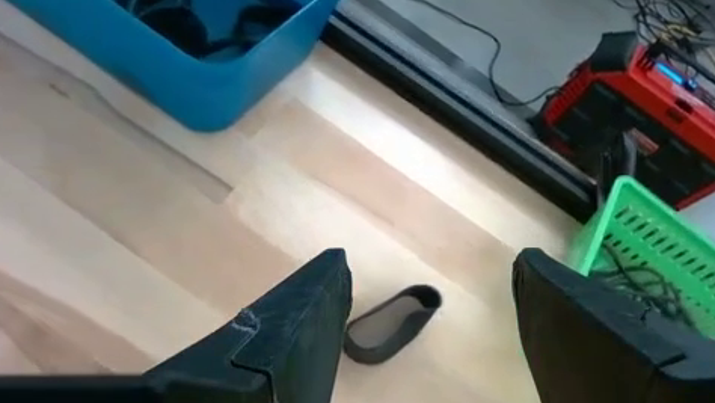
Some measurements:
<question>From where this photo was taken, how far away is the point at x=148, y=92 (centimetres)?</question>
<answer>27.1</answer>
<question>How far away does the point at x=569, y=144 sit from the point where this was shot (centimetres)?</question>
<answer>150.7</answer>
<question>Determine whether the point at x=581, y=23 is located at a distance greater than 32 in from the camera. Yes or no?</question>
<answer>Yes</answer>
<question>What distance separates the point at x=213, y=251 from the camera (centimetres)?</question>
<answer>25.0</answer>
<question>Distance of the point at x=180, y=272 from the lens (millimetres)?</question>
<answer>240</answer>
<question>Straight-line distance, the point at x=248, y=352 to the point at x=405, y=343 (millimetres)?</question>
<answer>194</answer>
